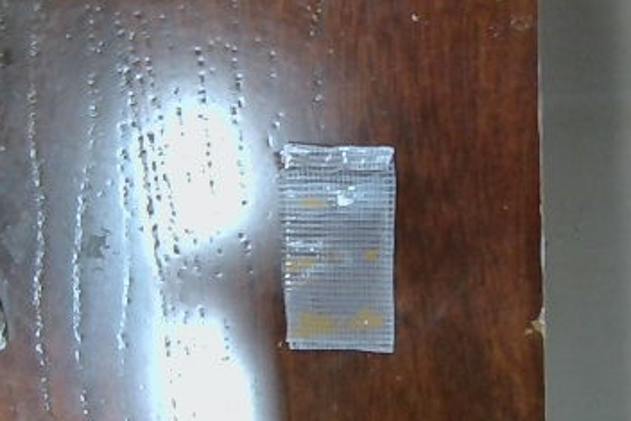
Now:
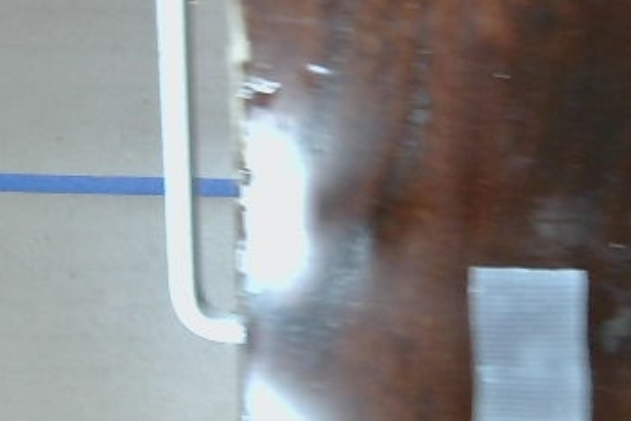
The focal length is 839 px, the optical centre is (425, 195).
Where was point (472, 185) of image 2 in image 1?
out of view
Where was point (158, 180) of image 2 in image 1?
out of view
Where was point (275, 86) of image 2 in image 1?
out of view
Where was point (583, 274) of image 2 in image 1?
out of view
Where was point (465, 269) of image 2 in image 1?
out of view
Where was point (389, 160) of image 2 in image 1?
out of view
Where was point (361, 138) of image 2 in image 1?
out of view
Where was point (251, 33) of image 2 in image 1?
out of view
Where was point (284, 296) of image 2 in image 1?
out of view
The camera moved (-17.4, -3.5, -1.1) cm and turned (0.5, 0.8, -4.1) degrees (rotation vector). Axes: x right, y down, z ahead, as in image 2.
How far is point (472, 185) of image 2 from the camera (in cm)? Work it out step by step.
In image 1: out of view, so can't triangulate
Estimated depth ≈ 23.8 cm
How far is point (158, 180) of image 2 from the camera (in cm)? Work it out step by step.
In image 1: out of view, so can't triangulate
Estimated depth ≈ 45.6 cm
